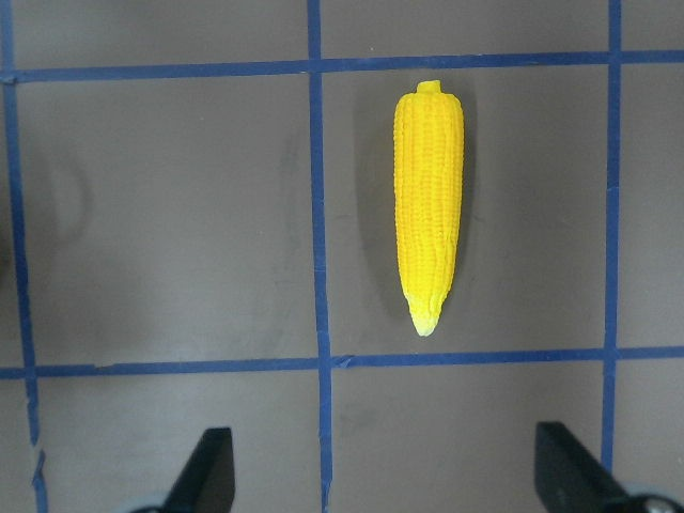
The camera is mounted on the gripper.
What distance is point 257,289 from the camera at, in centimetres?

40.7 centimetres

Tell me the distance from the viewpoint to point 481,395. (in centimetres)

41.9 centimetres

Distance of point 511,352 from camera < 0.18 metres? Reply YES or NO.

NO

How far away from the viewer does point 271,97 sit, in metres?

0.391 metres

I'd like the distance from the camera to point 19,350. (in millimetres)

412 millimetres

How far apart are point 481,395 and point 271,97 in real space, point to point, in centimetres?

29.9 centimetres

